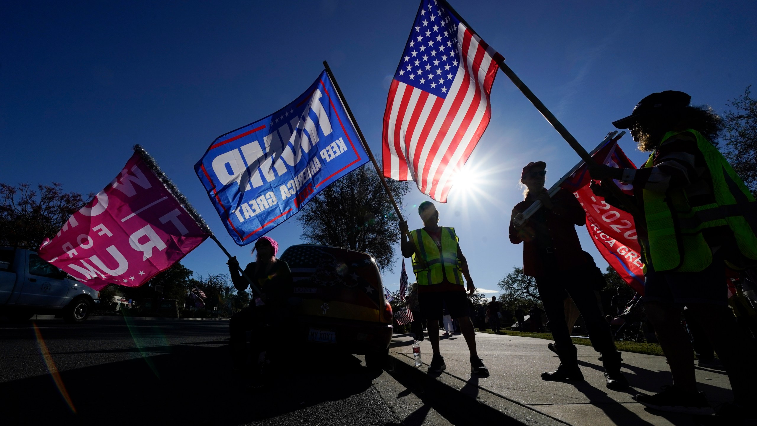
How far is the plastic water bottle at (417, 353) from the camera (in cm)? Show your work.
Edges: (415, 339), (418, 367)
Actual size ≈ 31.6 cm
Size in pixels = √((418 - 415)² + (367 - 339)²) = 28 px
Focal length ≈ 390 px
Depth = focal length · actual size / size in pixels = 390 · 31.6 / 28 = 440.1 cm
